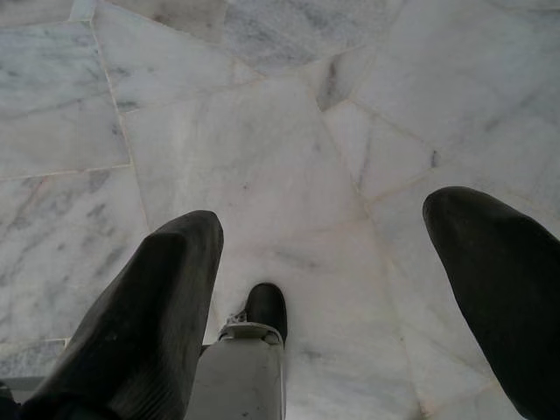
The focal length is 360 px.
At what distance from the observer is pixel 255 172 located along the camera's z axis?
664 millimetres

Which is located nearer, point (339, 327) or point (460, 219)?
point (460, 219)

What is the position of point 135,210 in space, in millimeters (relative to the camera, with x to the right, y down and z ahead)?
(-271, 17, 664)

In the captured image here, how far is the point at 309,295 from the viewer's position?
63.3cm

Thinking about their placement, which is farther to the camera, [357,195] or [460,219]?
[357,195]

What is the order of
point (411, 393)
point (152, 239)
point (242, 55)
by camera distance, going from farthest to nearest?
point (242, 55) → point (411, 393) → point (152, 239)

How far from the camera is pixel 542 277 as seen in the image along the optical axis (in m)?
0.061

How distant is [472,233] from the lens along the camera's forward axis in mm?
79

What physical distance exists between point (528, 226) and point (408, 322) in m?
0.613

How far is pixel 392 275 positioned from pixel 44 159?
2.275 feet

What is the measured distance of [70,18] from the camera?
714 millimetres

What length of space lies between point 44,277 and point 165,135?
0.352 metres

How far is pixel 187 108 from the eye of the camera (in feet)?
2.238

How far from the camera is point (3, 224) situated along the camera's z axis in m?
0.674

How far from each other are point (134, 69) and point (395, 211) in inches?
22.47

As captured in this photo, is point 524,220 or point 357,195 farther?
point 357,195

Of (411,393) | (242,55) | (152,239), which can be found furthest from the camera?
(242,55)

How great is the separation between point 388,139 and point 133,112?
49.2 cm

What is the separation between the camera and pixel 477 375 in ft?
1.982

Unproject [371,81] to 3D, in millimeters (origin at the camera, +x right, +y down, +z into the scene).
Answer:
(176, -228, 673)

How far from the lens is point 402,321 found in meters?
0.620

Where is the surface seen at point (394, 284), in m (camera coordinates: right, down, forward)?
(0.205, 0.148, 0.627)

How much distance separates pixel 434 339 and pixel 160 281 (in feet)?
2.182
